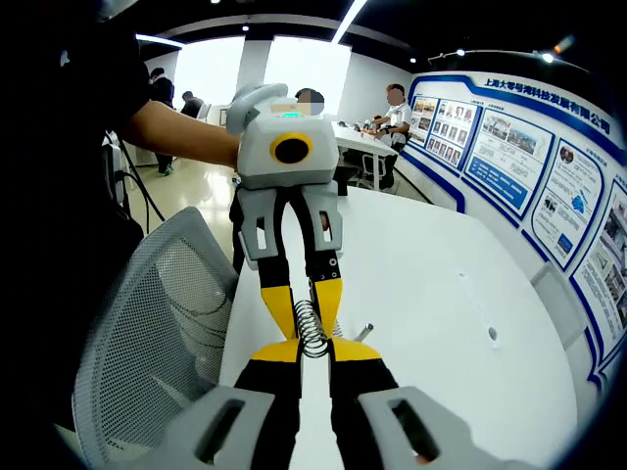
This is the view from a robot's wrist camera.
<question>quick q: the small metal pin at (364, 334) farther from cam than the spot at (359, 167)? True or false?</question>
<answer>False.</answer>
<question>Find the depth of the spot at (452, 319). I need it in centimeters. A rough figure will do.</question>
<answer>38</answer>
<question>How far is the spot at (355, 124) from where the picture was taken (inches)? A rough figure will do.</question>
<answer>121</answer>
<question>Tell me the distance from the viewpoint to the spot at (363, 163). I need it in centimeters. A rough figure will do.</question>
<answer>236</answer>
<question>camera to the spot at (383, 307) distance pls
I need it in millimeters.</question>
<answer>382</answer>
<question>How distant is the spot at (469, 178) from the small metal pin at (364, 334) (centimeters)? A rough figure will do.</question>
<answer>292</answer>
